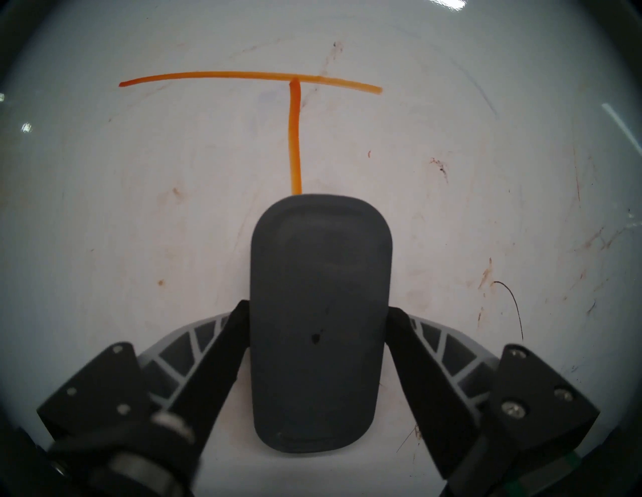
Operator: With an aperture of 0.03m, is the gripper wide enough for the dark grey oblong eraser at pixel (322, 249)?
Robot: nope
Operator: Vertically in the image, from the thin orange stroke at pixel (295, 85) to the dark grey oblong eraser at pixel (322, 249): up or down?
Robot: down
